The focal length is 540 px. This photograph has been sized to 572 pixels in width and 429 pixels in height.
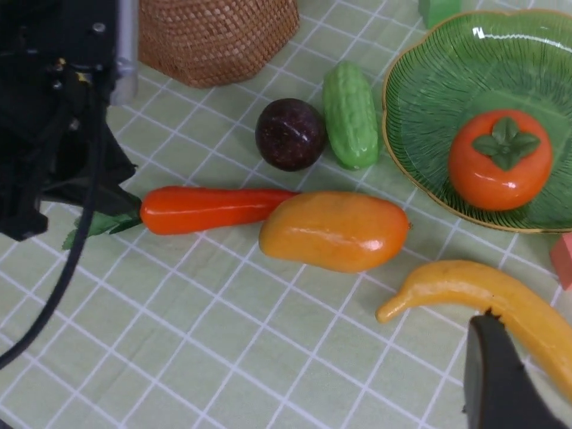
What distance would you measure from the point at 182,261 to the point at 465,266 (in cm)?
24.1

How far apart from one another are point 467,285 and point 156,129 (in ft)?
1.125

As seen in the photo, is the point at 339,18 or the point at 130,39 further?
the point at 339,18

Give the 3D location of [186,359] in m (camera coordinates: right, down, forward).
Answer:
(-0.079, 0.116, 0.439)

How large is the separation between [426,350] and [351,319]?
64 millimetres

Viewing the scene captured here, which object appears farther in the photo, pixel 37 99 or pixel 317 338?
pixel 317 338

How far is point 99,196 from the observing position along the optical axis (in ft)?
1.207

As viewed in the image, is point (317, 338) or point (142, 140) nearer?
point (317, 338)

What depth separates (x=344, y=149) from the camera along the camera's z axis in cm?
47.4

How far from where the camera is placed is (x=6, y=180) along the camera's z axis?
0.314 meters

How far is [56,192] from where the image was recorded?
341 millimetres

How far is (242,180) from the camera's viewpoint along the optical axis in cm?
51.9

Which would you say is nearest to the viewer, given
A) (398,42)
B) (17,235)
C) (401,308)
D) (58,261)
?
(17,235)

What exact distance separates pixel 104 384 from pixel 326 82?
1.063 ft

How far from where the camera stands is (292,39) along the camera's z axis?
60.4cm

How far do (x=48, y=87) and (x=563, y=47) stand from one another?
1.503ft

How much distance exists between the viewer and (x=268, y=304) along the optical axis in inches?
17.80

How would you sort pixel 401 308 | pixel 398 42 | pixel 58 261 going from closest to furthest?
pixel 401 308, pixel 58 261, pixel 398 42

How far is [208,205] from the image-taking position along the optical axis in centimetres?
47.0

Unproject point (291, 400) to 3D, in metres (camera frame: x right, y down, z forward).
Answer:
(0.004, 0.142, 0.412)

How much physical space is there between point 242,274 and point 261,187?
0.089m

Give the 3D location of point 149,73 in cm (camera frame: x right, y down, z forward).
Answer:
(-14.6, -15.2, 60.4)

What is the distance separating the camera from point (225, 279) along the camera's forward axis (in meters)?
0.469
